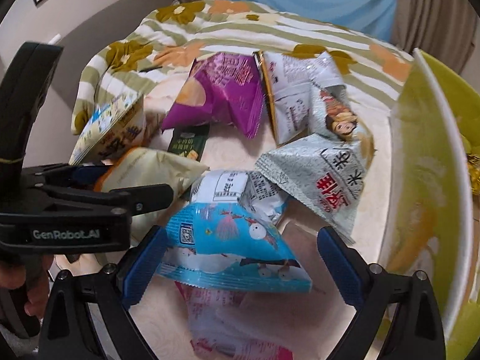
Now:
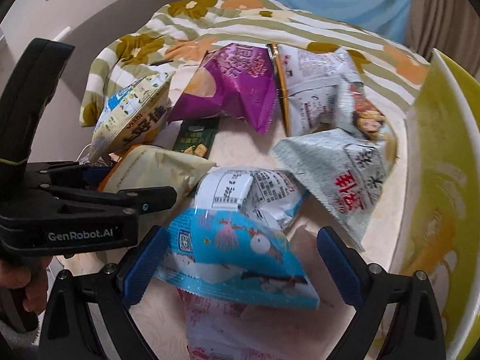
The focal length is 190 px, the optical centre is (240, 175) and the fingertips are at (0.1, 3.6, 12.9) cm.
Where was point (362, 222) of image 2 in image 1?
[349, 216]
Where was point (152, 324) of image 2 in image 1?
[155, 323]
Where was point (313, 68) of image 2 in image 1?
[297, 74]
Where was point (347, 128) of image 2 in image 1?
[322, 132]
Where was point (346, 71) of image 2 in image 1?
[328, 75]
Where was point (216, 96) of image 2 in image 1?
[206, 105]
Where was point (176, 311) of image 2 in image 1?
[178, 309]
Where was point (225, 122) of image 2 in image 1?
[215, 128]
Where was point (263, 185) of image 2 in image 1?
[256, 183]
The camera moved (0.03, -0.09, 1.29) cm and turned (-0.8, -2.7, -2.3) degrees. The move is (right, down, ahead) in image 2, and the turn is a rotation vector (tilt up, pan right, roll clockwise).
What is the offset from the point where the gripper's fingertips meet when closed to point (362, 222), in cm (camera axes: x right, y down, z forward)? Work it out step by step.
In image 1: (349, 216)
Lens distortion: too large to triangulate
Depth ≈ 11.6 cm
Right of the camera ≈ 9.0 cm
Down from the camera ≈ 3.4 cm
From the fingertips = (right, down, depth) - fingertips = (9.0, 3.4, 11.6) - (0.1, 3.6, 12.9) = (8.9, -0.2, -1.3) cm
Between the fingers? no
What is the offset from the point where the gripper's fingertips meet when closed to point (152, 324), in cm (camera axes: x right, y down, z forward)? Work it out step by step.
In image 1: (155, 323)
Lens distortion: too large to triangulate
Depth ≈ 13.3 cm
Right of the camera ≈ -8.9 cm
Down from the camera ≈ 15.0 cm
From the fingertips = (right, down, depth) - fingertips = (-8.9, 15.0, 13.3) - (0.1, 3.6, 12.9) = (-9.0, 11.4, 0.4) cm
Between the fingers? no
